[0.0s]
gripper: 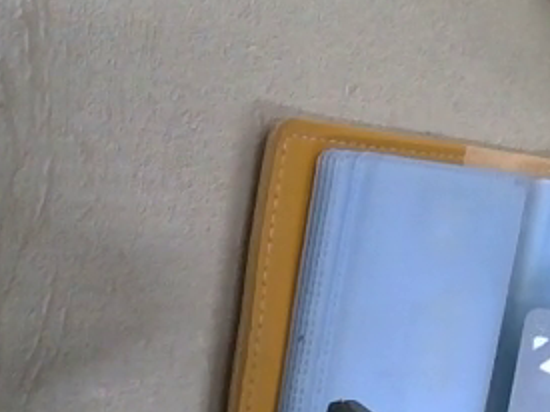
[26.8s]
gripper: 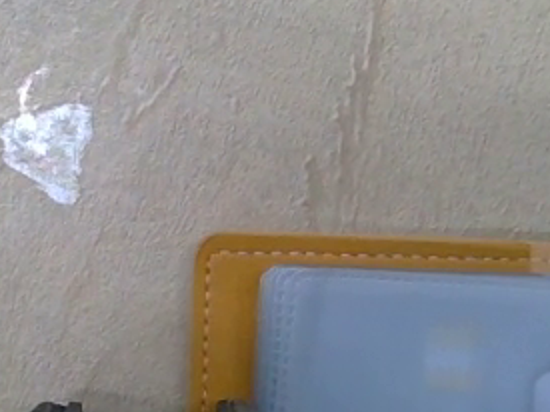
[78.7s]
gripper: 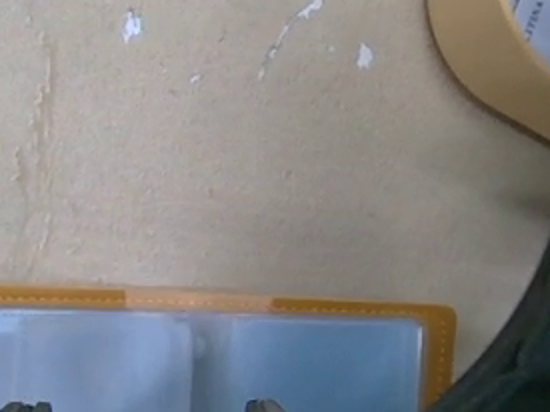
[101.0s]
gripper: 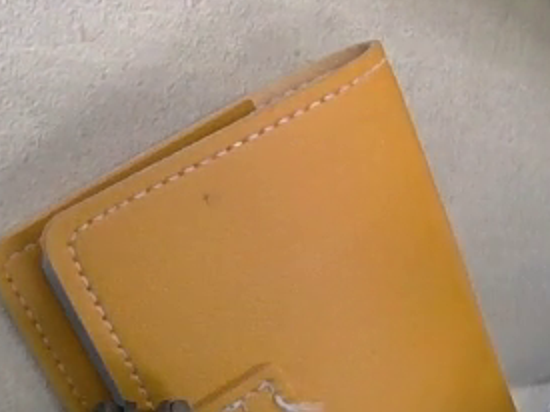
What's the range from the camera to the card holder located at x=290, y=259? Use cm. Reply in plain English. About 15 cm from the camera.
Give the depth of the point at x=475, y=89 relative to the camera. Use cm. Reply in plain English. Depth: 21 cm.
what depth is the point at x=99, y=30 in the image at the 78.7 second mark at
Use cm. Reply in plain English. Depth: 24 cm.
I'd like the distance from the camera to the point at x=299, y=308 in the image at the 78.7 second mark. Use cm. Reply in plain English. Depth: 25 cm.
